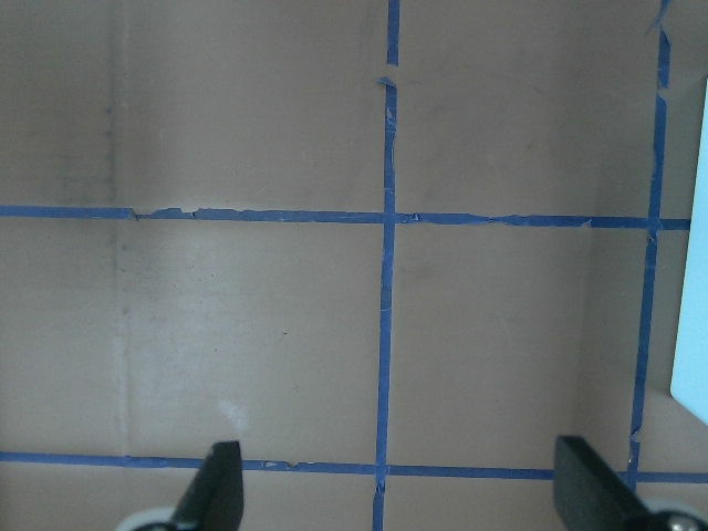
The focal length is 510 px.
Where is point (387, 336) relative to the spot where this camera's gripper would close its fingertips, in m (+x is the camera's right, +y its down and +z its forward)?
(0.014, 0.010, 0.316)

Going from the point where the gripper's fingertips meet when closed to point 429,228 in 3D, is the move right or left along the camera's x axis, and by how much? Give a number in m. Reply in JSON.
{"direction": "right", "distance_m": 0.052}

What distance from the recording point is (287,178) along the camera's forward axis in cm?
46.3

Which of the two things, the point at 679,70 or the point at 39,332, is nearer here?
the point at 679,70

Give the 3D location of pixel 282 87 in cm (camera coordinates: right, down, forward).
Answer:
(-6.9, -15.5, 45.4)

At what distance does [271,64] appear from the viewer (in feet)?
1.484

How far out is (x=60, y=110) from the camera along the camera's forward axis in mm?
462

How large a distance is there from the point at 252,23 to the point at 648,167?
373mm

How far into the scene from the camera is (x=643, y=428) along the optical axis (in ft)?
1.571

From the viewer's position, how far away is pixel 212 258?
0.473 meters

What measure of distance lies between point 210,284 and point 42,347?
17.6 centimetres

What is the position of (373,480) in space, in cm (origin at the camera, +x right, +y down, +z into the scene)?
(1.2, 21.1, 49.2)

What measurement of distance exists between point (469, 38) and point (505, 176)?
0.124 m

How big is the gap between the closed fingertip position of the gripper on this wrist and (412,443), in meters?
0.348

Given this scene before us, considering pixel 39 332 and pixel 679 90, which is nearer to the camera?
pixel 679 90

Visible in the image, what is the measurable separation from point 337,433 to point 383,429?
0.043 metres

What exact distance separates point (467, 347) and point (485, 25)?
28.7 cm

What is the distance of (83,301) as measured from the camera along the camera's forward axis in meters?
0.481

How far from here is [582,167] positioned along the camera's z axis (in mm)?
454

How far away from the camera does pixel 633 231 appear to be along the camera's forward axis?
0.459 m

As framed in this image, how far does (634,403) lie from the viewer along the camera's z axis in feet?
1.563

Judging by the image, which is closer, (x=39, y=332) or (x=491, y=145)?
(x=491, y=145)

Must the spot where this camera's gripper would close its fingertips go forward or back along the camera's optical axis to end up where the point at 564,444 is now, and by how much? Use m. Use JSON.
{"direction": "back", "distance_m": 0.022}

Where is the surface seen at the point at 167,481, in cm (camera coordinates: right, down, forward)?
(-18.9, 21.5, 49.8)

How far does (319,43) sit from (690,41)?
32.4cm
